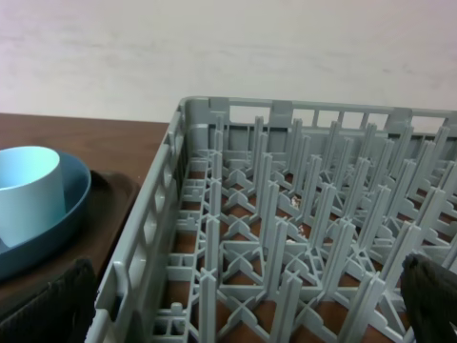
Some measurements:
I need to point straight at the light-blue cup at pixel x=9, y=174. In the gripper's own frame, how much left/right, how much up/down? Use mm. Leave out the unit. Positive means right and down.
(-233, 59)
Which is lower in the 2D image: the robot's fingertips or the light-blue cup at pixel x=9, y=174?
the robot's fingertips
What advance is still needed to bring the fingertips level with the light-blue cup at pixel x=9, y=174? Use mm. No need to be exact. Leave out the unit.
201
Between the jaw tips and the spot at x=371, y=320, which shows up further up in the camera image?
the jaw tips
